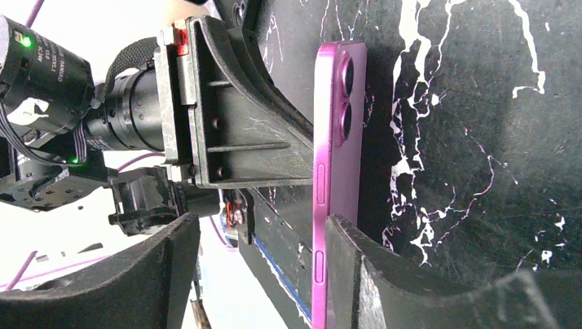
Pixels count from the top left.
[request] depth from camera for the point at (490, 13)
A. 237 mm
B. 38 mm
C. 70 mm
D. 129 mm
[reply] D
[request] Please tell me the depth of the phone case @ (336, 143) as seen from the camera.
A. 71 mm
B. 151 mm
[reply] B
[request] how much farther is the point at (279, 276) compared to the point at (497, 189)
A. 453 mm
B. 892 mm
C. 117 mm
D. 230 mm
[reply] D
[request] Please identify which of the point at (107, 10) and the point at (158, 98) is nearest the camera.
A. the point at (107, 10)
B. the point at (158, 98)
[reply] B
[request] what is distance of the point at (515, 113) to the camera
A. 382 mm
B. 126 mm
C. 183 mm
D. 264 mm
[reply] B
